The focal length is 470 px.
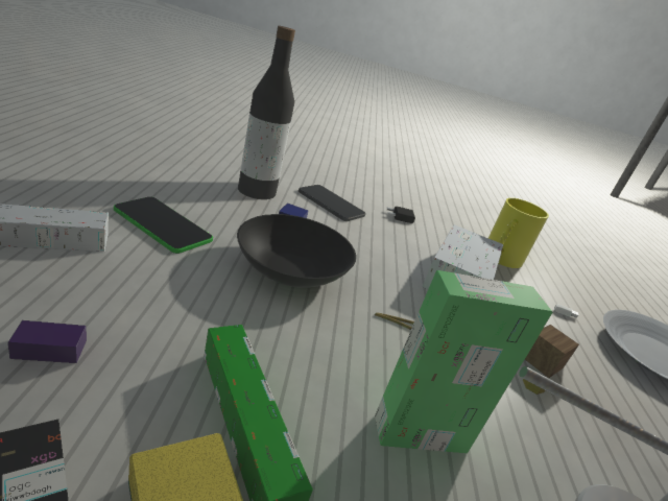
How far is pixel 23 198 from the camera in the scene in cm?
69.4

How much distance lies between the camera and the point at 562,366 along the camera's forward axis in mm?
653

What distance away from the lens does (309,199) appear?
94.8 centimetres

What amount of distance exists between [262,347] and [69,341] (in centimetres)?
20.1

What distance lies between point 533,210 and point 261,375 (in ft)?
2.26

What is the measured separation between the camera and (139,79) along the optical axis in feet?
4.55

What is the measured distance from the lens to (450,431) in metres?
0.47

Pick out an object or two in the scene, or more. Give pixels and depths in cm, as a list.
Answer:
- plug [402, 214]: 96.2 cm
- phone [163, 224]: 71.3 cm
- bowl [295, 249]: 75.2 cm
- mug [518, 231]: 87.3 cm

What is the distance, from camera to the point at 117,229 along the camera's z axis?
68.8 centimetres

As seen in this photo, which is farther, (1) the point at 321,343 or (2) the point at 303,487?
(1) the point at 321,343

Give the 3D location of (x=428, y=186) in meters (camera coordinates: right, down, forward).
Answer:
(0.245, -0.166, 1.208)

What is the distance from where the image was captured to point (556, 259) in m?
1.00

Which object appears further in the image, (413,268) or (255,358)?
(413,268)

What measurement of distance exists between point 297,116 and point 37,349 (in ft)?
3.82

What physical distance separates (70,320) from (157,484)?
24.6 centimetres

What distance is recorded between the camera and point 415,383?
1.408 feet

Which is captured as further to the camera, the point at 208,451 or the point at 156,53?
the point at 156,53

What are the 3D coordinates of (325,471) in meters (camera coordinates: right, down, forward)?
(-0.008, 0.205, 0.433)
